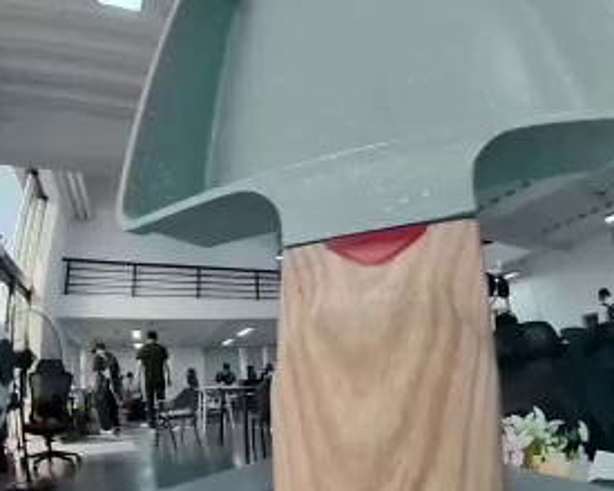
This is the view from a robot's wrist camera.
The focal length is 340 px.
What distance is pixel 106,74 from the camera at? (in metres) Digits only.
2.021
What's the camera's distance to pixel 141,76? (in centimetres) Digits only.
208.5
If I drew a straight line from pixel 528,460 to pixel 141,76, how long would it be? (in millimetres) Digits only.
2662
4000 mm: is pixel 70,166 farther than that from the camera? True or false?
false
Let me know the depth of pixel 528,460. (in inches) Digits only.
16.7
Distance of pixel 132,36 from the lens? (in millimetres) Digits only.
1789
